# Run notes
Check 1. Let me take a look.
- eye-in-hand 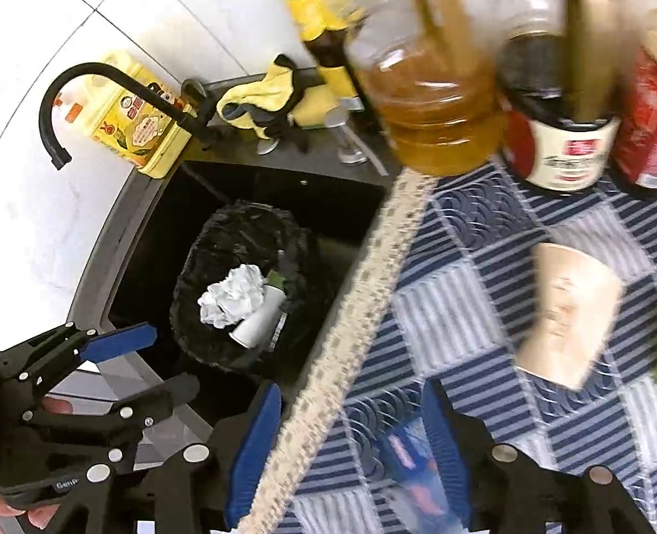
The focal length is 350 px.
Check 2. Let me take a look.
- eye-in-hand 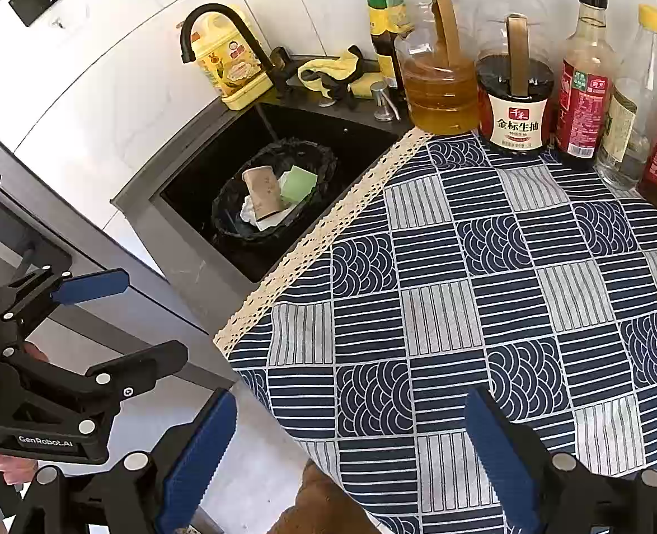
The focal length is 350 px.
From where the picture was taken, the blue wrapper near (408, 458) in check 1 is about 21.3 cm away.
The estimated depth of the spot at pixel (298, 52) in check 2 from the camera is 68.6 cm.
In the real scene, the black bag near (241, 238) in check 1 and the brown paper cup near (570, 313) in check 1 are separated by 48.1 cm, point to point.
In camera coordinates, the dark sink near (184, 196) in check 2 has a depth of 70.0 cm.
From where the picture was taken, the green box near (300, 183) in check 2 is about 58.2 cm away.
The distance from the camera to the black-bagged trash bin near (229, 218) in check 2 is 63.8 cm.
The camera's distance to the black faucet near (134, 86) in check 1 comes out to 37.3 cm.
